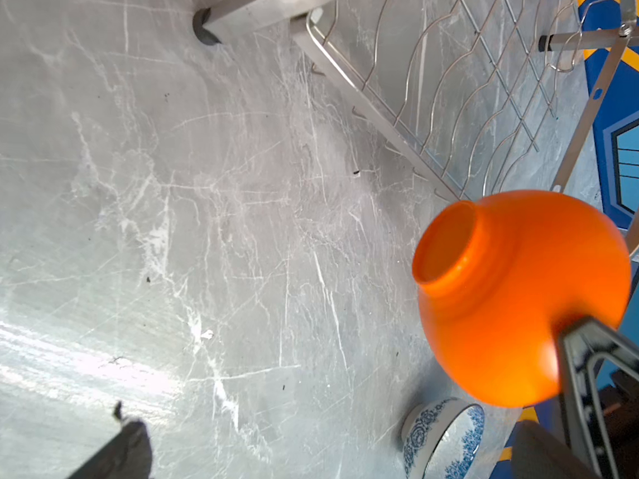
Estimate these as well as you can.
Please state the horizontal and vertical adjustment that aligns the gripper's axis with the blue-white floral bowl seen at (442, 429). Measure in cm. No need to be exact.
Right 11cm, then down 26cm
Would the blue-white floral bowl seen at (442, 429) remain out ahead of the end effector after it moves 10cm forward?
Yes
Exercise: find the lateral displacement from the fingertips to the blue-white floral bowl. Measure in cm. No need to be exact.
Right 11cm
